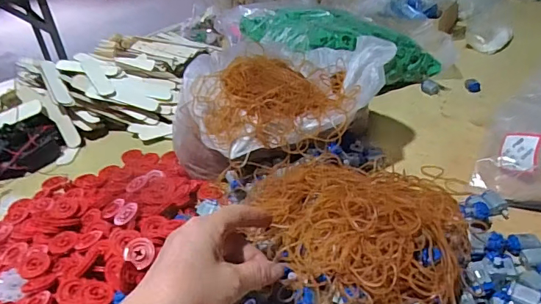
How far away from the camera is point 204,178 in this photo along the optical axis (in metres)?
0.599

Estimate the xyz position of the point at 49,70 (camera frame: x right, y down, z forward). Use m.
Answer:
(-0.372, -0.138, 0.742)

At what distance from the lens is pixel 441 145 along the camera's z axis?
60.5 centimetres

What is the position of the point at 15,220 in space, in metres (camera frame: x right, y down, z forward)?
(-0.329, 0.089, 0.568)

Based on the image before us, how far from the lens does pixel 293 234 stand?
0.402m

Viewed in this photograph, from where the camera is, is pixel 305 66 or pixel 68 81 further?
pixel 68 81

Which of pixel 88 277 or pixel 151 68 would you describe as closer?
pixel 88 277

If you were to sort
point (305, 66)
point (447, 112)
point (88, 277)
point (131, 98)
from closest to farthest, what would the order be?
point (88, 277)
point (305, 66)
point (447, 112)
point (131, 98)

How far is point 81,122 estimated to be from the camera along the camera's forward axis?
73.9cm

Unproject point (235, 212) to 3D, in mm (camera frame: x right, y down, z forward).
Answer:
(-28, 48, 350)

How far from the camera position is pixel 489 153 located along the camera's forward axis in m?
0.564

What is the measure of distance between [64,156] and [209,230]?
1.621ft

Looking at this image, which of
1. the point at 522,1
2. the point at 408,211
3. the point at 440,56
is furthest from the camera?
the point at 522,1

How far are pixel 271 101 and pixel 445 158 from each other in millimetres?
244

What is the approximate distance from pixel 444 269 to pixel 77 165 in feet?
1.848

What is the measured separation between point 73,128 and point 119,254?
1.197ft

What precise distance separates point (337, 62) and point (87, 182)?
0.386 meters

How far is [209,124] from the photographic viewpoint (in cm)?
55.4

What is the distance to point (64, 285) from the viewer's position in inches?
17.63

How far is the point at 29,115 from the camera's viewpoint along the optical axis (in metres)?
0.721

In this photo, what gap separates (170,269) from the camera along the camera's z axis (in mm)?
291

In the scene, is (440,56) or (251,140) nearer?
(251,140)

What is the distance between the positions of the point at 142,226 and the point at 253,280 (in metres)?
0.213
